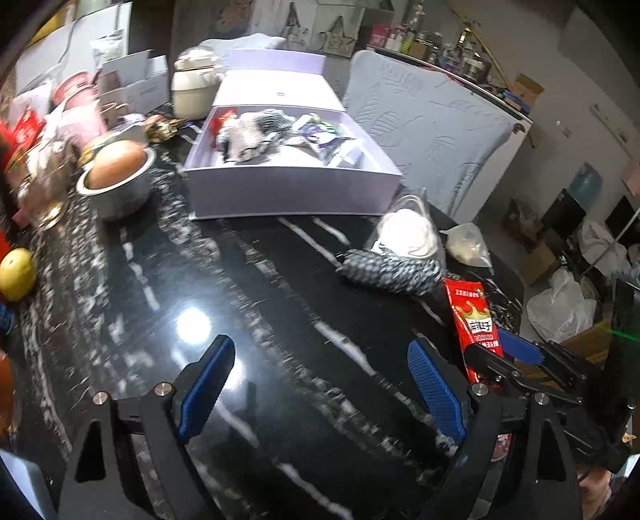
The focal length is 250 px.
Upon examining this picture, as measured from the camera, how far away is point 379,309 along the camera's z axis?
0.204 meters

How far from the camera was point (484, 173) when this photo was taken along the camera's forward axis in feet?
3.903

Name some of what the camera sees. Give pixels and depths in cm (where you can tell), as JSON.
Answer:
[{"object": "steel bowl", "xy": [118, 188], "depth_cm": 16.7}, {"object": "grey-blue cover", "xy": [432, 132], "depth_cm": 47.8}, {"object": "open lavender box", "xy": [292, 188], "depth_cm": 22.8}, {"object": "lemon", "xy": [16, 272]}]

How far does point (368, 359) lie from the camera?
0.572 ft

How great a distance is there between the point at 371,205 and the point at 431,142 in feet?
1.252

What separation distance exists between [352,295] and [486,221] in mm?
2226

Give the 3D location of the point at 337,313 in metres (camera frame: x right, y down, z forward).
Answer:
(0.015, 0.035, 0.194)

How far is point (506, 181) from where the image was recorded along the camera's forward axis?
177.3 cm

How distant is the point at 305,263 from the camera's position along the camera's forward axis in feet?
0.721

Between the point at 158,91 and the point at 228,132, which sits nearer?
the point at 228,132

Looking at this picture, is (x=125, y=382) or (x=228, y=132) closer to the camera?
(x=125, y=382)

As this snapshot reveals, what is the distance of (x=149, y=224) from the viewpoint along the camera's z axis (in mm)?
212

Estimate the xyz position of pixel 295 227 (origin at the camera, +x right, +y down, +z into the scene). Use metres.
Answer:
(-0.024, -0.043, 0.245)

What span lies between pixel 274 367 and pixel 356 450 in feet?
0.269

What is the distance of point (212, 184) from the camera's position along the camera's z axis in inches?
7.91

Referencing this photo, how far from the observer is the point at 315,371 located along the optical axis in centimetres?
16.2

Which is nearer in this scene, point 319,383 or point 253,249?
point 319,383

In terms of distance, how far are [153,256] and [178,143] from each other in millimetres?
258
